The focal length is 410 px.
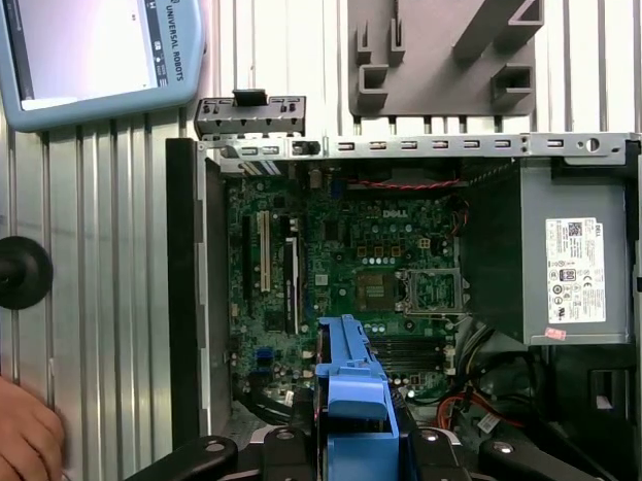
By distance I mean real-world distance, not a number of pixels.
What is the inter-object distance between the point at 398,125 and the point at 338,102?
0.072 meters

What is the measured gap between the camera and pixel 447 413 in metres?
0.420

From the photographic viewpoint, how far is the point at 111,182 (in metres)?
0.466

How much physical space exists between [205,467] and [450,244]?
0.385m

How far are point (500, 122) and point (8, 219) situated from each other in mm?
573

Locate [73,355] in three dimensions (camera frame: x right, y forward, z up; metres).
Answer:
(-0.284, 0.465, -0.133)

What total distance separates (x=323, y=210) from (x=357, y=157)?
16.1 centimetres

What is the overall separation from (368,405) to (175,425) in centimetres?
22.0

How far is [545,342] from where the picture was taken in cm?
29.7

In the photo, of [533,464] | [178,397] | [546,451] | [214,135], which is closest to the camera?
[533,464]

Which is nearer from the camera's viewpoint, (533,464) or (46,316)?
(533,464)

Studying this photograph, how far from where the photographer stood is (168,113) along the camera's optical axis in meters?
0.465

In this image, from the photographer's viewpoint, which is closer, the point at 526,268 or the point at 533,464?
the point at 533,464

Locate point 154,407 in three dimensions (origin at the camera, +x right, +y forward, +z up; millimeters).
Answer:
(-191, 463, -191)

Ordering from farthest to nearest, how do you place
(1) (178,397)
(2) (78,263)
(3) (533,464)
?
1. (2) (78,263)
2. (1) (178,397)
3. (3) (533,464)

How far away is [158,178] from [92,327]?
18.6 centimetres

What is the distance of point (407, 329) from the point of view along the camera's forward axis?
1.436 ft

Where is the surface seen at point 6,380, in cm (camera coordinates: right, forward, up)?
(-36.0, 46.4, -16.1)

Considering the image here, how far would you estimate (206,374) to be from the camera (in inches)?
11.53

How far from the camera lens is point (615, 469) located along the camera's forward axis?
0.328 meters

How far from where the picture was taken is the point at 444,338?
0.437 m

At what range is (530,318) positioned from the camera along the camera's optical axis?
0.977 ft

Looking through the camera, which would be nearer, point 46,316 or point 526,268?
point 526,268
